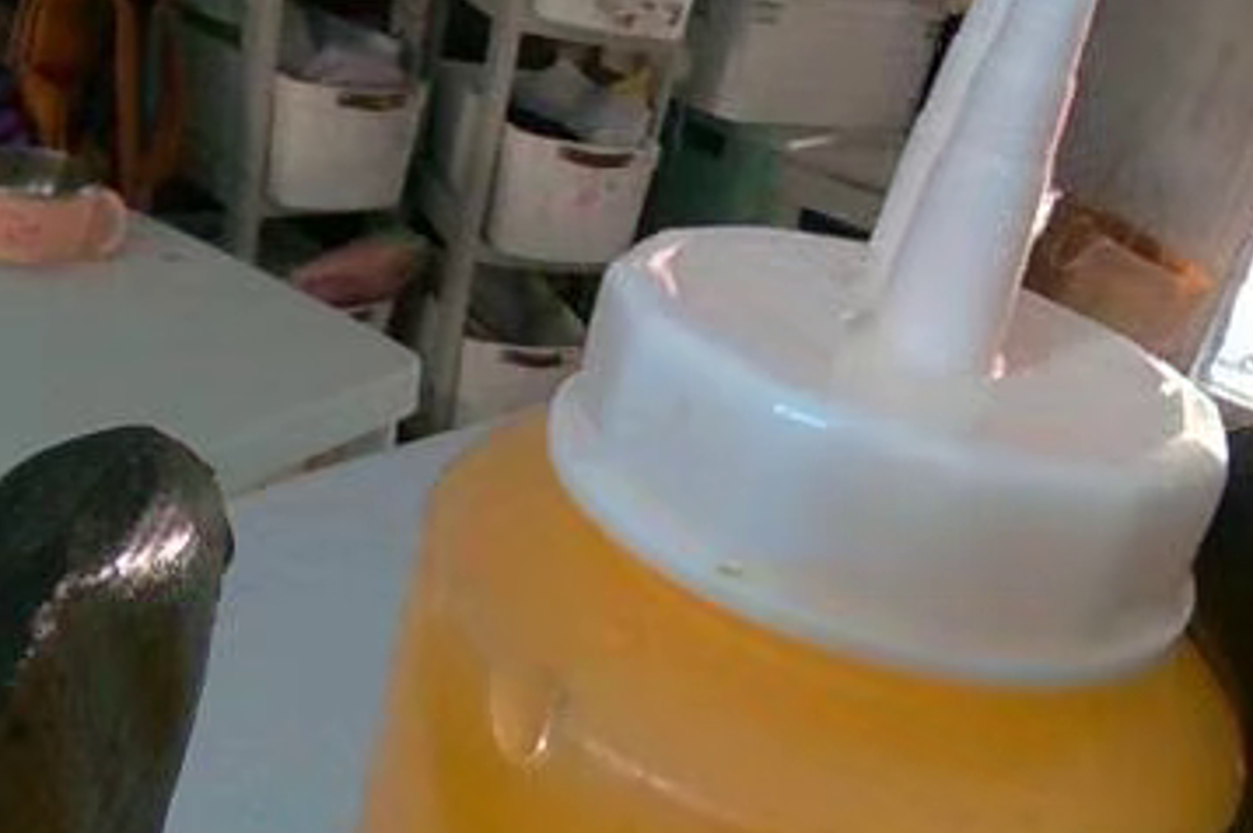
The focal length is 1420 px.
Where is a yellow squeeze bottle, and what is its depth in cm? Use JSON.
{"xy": [806, 768], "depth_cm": 6.6}
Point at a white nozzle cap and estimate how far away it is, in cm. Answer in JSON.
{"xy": [925, 470], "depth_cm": 6.4}
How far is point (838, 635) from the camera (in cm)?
6.8
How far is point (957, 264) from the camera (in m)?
0.07
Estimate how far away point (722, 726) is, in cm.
6.7
